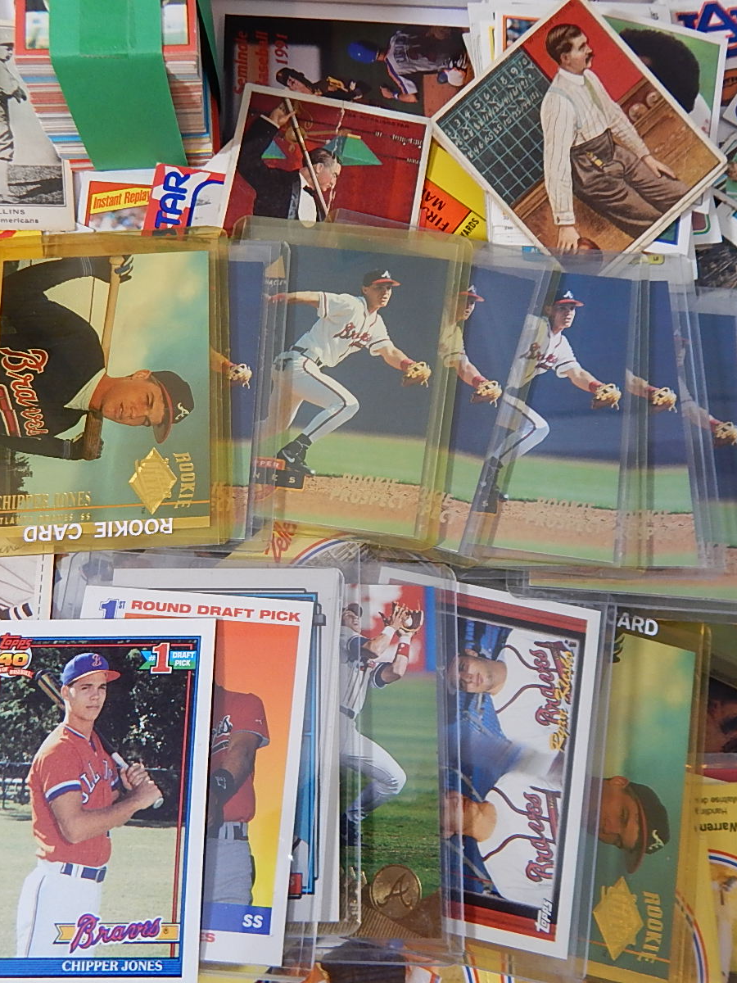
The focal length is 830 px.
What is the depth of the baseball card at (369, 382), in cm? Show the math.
Opposite edges: (354, 224), (354, 537)
Actual span ≈ 9.4 cm
Span in pixels = 537 - 224 = 313 px
Distance from the camera = focal length * actual span / span in pixels = 830 * 9.4 / 313 = 24.9 cm
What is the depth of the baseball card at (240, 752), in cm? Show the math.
Opposite edges: (231, 594), (202, 961)
Actual span ≈ 9.6 cm
Span in pixels = sqrt((231 - 202)^2 + (961 - 594)^2) = 368 px
Distance from the camera = focal length * actual span / span in pixels = 830 * 9.6 / 368 = 21.7 cm
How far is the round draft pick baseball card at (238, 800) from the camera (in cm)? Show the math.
Opposite edges: (233, 596), (203, 961)
Actual span ≈ 9.5 cm
Span in pixels = sqrt((233 - 203)^2 + (961 - 596)^2) = 366 px
Distance from the camera = focal length * actual span / span in pixels = 830 * 9.5 / 366 = 21.5 cm
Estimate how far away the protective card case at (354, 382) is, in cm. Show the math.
Opposite edges: (351, 225), (351, 537)
Actual span ≈ 9.3 cm
Span in pixels = 537 - 225 = 312 px
Distance from the camera = focal length * actual span / span in pixels = 830 * 9.3 / 312 = 24.7 cm
